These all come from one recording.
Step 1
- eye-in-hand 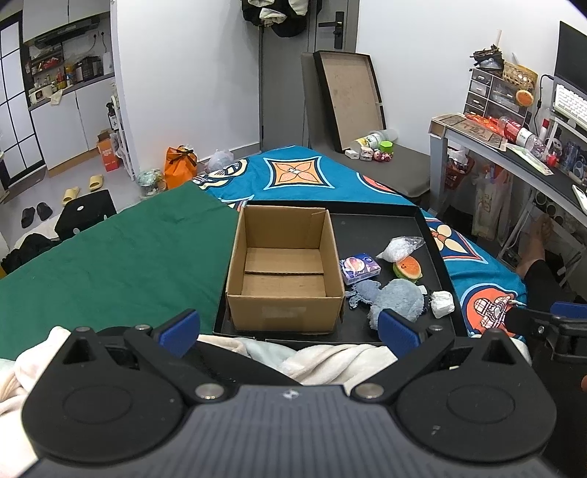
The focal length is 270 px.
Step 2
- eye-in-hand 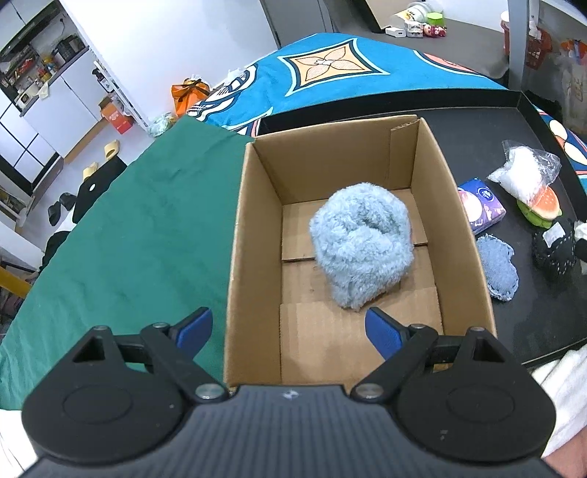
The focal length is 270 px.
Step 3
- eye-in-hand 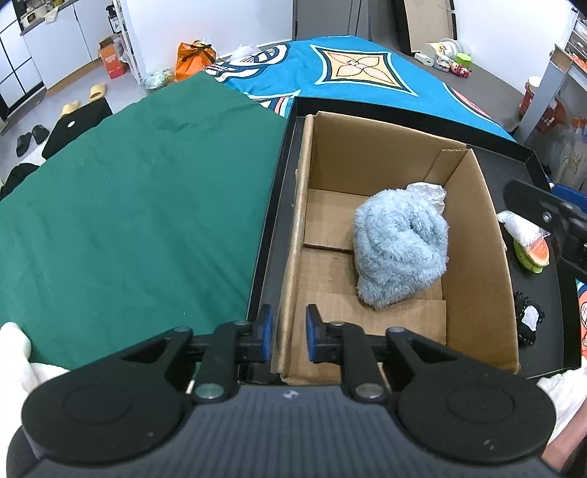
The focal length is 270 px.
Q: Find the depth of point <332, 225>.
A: Approximately 25.9cm
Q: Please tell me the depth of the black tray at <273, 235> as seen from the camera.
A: Approximately 25.9cm
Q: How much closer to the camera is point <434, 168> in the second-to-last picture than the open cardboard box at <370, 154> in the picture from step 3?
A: 5.0cm
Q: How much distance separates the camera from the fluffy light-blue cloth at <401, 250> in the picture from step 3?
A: Approximately 18.0cm
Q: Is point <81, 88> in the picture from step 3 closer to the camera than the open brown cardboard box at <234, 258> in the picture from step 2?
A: No
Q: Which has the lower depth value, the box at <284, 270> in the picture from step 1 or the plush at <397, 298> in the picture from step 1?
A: The plush
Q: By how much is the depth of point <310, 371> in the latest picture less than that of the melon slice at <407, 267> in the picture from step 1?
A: 27.4cm
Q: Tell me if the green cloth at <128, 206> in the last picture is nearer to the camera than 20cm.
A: No
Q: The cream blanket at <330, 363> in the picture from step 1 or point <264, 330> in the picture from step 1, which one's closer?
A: The cream blanket at <330, 363> in the picture from step 1
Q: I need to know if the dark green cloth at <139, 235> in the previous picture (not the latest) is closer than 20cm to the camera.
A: No
